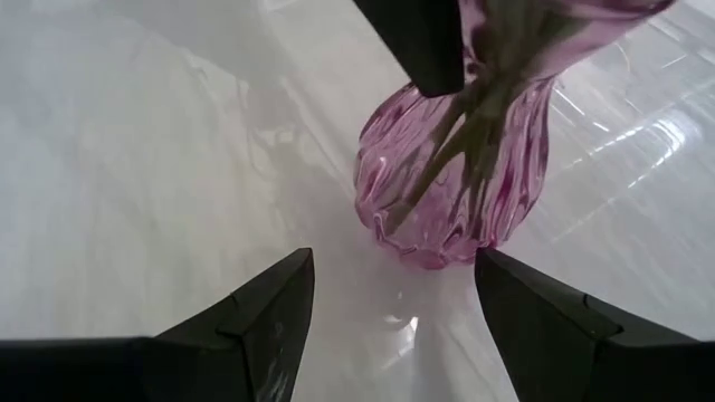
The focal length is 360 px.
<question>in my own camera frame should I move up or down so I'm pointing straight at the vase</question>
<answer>Up.</answer>
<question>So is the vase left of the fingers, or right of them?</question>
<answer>Right.</answer>
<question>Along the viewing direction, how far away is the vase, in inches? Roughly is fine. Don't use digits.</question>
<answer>Four inches.</answer>
